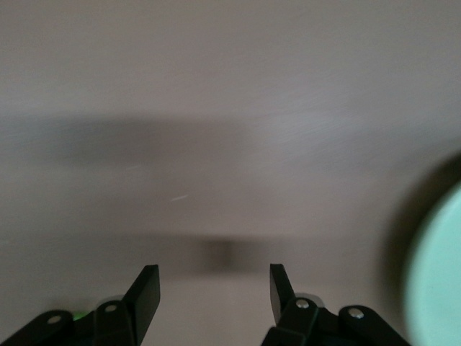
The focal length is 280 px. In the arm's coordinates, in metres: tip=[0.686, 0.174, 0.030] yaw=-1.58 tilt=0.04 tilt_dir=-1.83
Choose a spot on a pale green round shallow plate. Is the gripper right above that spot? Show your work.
Pale green round shallow plate: at (433, 284)
Where the gripper would land: (214, 253)
Error right in the image ≈ 0.159 m
Error up in the image ≈ -0.028 m
Image right, in the arm's axes = (cos(yaw), sin(yaw)) = (cos(-1.58), sin(-1.58)) = (-0.009, -1.000)
Image up, in the arm's axes = (-sin(yaw), cos(yaw)) = (1.000, -0.009)
Move = error right × image right + error up × image up = 0.159 × (-0.009, -1.000) + (-0.028) × (1.000, -0.009) = (-0.029, -0.159) m
Goal = tip + move = (0.686, 0.174) + (-0.029, -0.159) = (0.657, 0.015) m
Length of the move = √((-0.029)² + (-0.159)²) = 0.162 m
Lined up (within 0.02 m)? 0.162 ≥ 0.02, so no
